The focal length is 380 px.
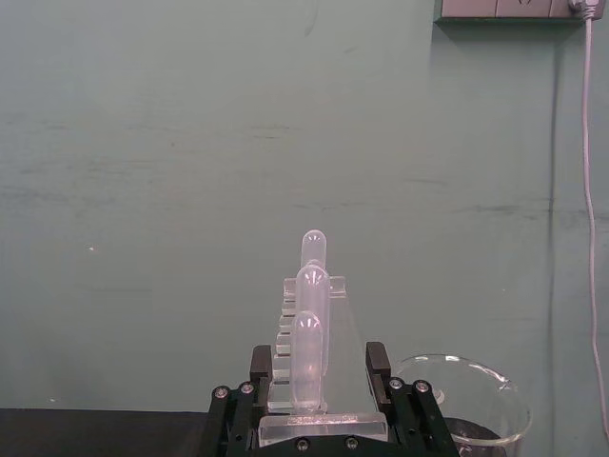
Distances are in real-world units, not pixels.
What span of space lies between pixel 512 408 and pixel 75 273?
76.4 cm

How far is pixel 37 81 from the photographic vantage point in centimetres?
64.2

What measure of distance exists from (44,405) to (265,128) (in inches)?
30.66

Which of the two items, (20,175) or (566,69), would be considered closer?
(566,69)

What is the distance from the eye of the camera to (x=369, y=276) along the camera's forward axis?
0.725 metres

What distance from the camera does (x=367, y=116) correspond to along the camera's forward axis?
645mm

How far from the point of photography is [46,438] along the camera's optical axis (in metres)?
0.357

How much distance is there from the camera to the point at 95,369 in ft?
2.620

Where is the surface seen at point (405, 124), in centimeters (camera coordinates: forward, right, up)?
(64.7, 17.8, 18.3)

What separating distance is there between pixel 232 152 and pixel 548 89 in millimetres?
553

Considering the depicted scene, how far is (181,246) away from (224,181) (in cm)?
15.4

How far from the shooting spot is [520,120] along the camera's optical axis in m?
0.643

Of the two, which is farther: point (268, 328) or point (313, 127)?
point (268, 328)

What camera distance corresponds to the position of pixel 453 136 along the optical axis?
65.1 centimetres

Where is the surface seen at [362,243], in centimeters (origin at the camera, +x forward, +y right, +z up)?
(70.5, 11.1, -2.5)

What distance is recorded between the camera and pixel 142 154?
2.203ft

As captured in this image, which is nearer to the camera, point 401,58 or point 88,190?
point 401,58
